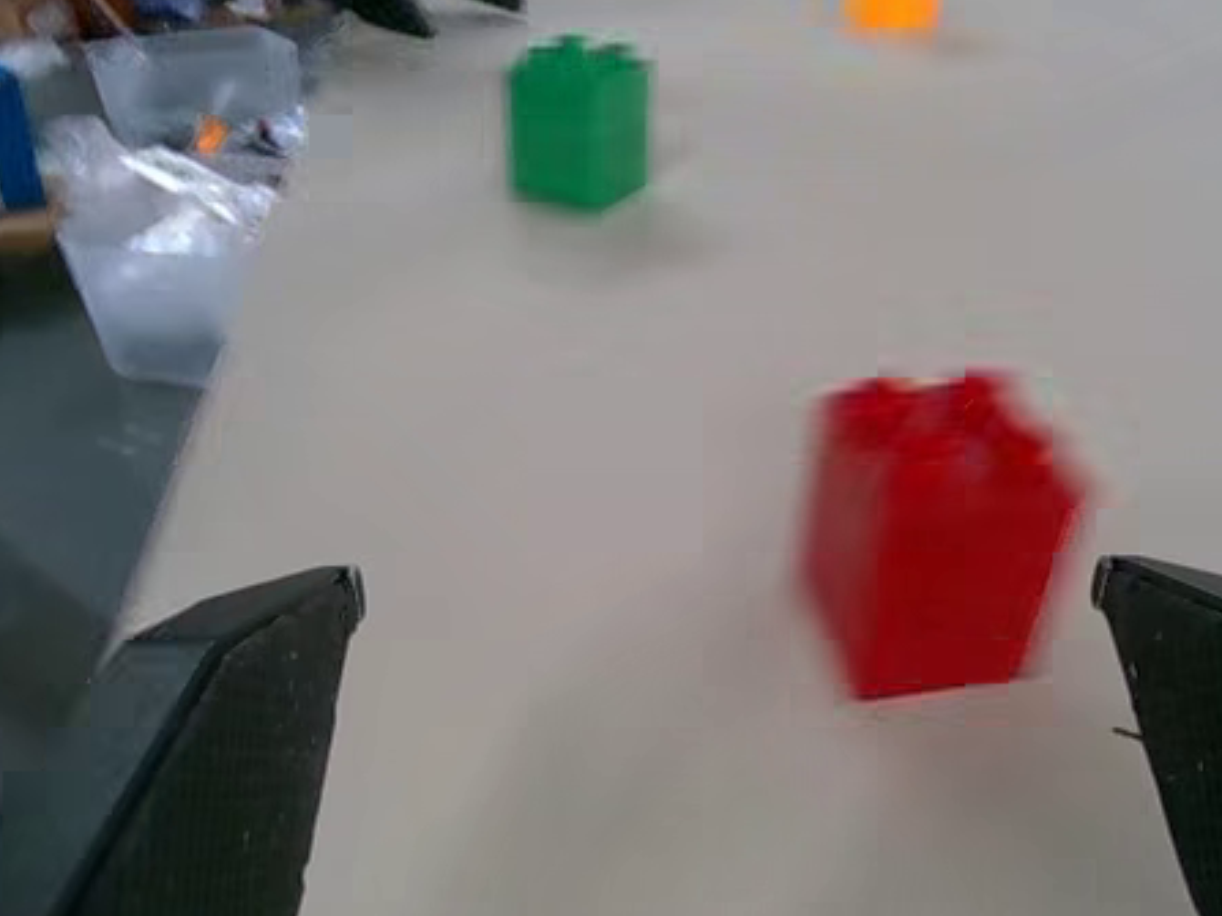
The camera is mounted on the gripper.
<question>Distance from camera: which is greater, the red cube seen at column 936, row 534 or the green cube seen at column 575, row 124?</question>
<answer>The green cube.</answer>
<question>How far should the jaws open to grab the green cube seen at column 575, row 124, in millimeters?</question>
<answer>42 millimeters or so.</answer>
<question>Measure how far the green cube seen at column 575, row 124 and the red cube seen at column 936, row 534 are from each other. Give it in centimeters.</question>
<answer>Straight line: 19.9 centimeters.</answer>
